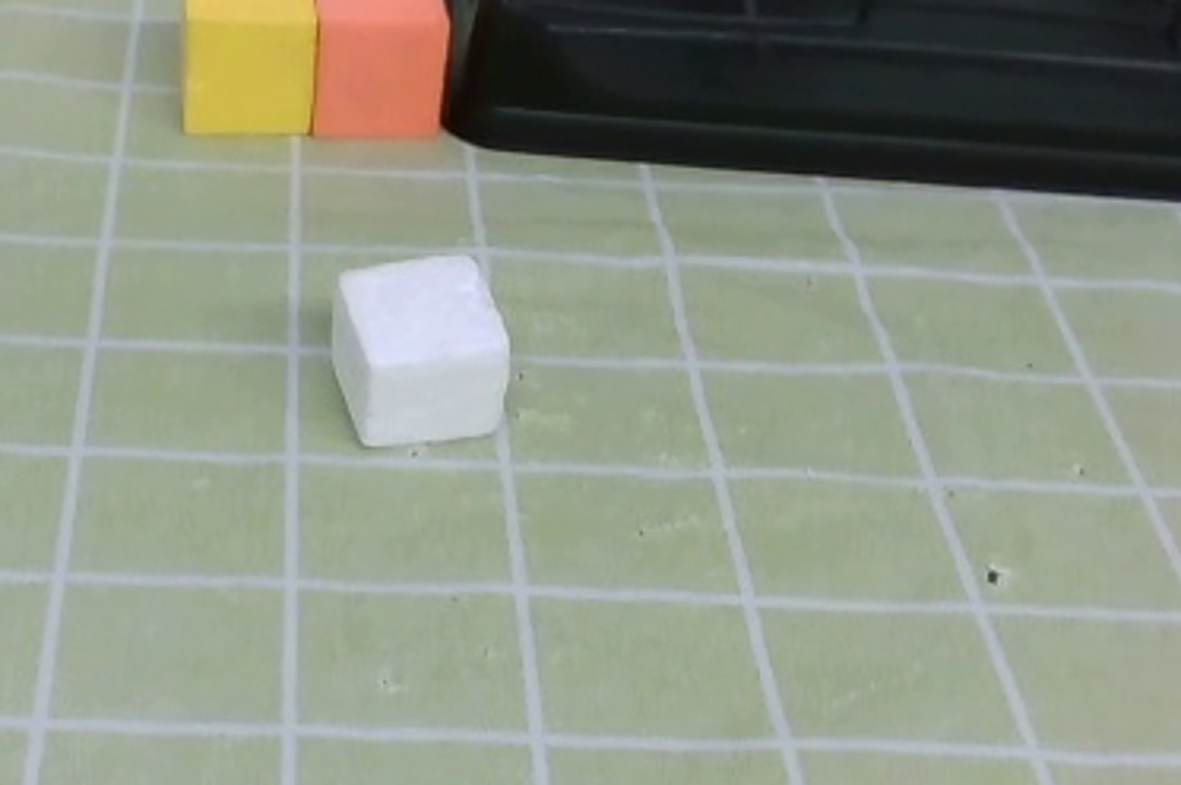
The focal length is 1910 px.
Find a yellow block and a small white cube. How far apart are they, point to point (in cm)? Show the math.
Yellow block: at (248, 14), depth ~ 52.9 cm
Small white cube: at (419, 330), depth ~ 43.9 cm
Difference in the image plane ~ 10.4 cm
Depth difference = 52.9 - 43.9 = 9.0 cm
Straight-line distance = sqrt(difference in the image plane**2 + depth difference**2) = sqrt(10.4**2 + 9.0**2) = 13.8 cm
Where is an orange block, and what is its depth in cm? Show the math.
Position in the image: (381, 17)
Opposite edges: (318, 49), (444, 49)
Span in the image = 444 - 318 = 126 px
Real span ~ 3.6 cm
Depth = focal length * real span / span in the image = 1910 * 3.6 / 126 = 54.6 cm
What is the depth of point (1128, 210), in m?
0.549
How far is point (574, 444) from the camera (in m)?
0.457
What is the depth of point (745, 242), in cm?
52.6
